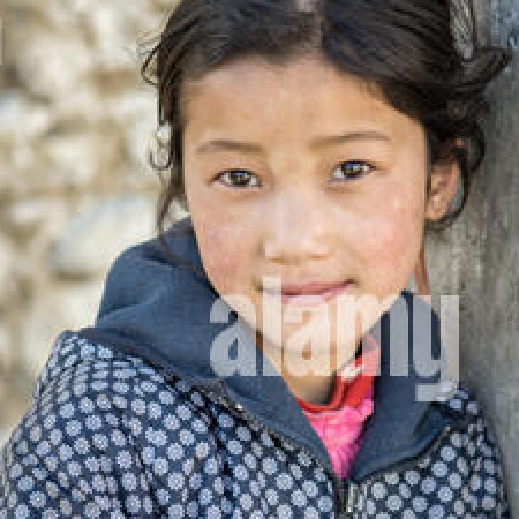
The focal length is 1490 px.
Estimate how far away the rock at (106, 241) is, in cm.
418.0
